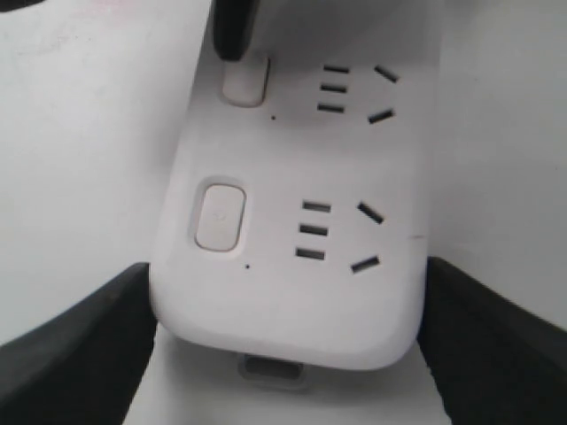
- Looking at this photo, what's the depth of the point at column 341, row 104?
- approximately 4.9 in
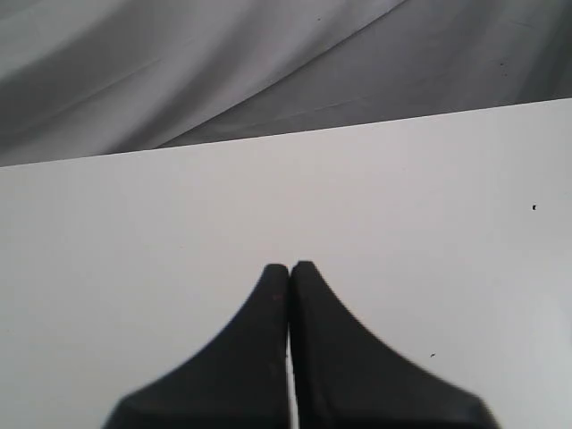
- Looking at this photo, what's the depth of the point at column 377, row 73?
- approximately 47.3 in
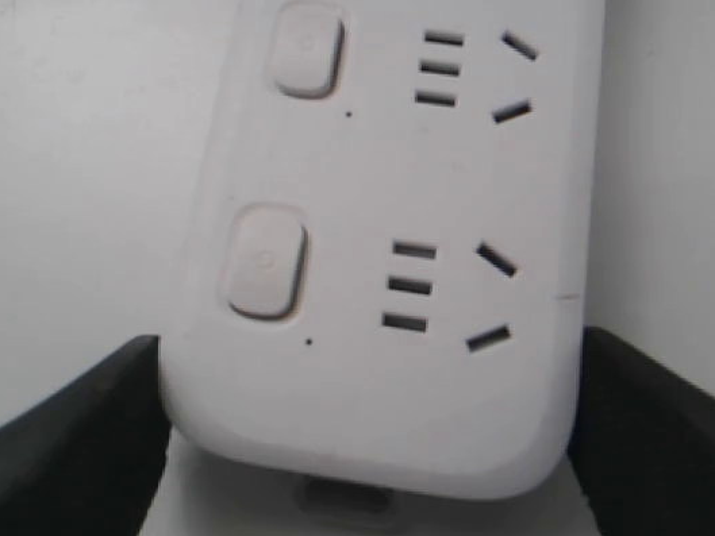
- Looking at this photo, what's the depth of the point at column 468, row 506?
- approximately 5.3 in
